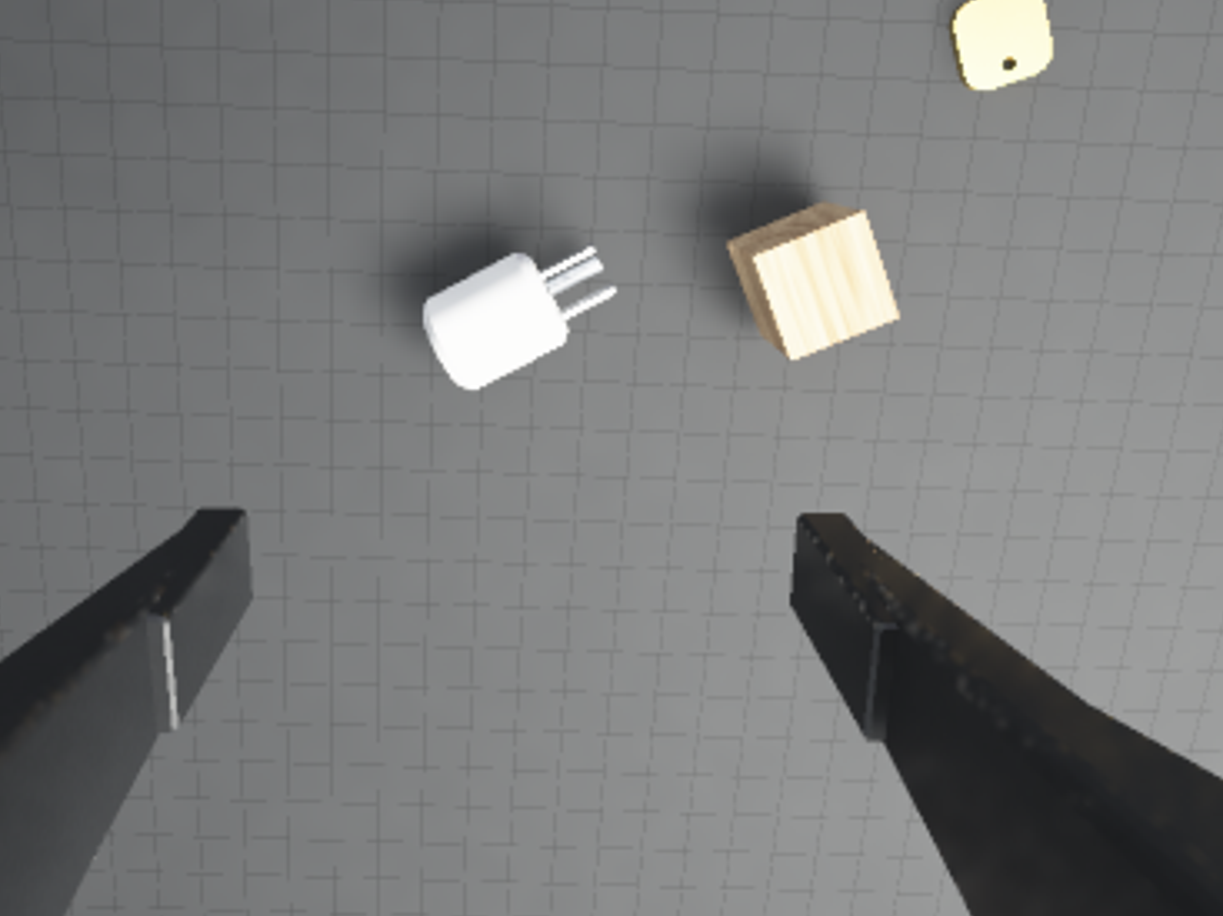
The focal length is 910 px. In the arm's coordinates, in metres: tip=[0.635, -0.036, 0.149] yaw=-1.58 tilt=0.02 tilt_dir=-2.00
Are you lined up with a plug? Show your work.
Plug: at (504, 314)
Spot straight below the gripper: (513, 354)
Offset right in the image ≈ -0.002 m
Offset up in the image ≈ 0.012 m
Image right, in the arm's axes = (cos(yaw), sin(yaw)) = (cos(-1.58), sin(-1.58)) = (-0.009, -1.000)
Image up, in the arm's axes = (-sin(yaw), cos(yaw)) = (1.000, -0.009)
Move = offset right · image right + offset up · image up = -0.002 · (-0.009, -1.000) + 0.012 · (1.000, -0.009) = (0.012, 0.002) m
New position = tip + move = (0.635, -0.036) + (0.012, 0.002) = (0.647, -0.034) m
Distance to move = √(0.012² + 0.002²) = 0.012 m
Lined up (within 0.02 m)? 0.012 < 0.02, so yes
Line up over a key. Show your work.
Key: at (994, 14)
Spot straight below the gripper: (513, 354)
Offset right in the image ≈ 0.132 m
Offset up in the image ≈ 0.091 m
Image right, in the arm's axes = (cos(yaw), sin(yaw)) = (cos(-1.58), sin(-1.58)) = (-0.009, -1.000)
Image up, in the arm's axes = (-sin(yaw), cos(yaw)) = (1.000, -0.009)
Move = offset right · image right + offset up · image up = 0.132 · (-0.009, -1.000) + 0.091 · (1.000, -0.009) = (0.090, -0.133) m
New position = tip + move = (0.635, -0.036) + (0.090, -0.133) = (0.725, -0.169) m
Distance to move = √(0.090² + (-0.133)²) = 0.161 m
Already lined up (within 0.02 m)? 0.161 ≥ 0.02, so no
